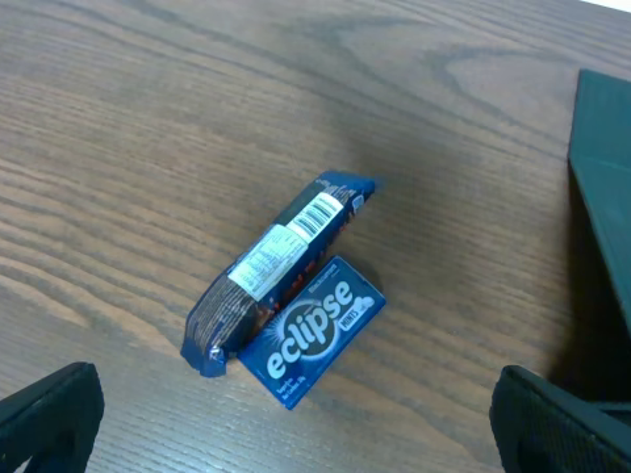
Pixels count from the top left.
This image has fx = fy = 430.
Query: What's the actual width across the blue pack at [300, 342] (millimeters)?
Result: 36 millimeters
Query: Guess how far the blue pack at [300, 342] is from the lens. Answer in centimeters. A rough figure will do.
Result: 22 centimeters
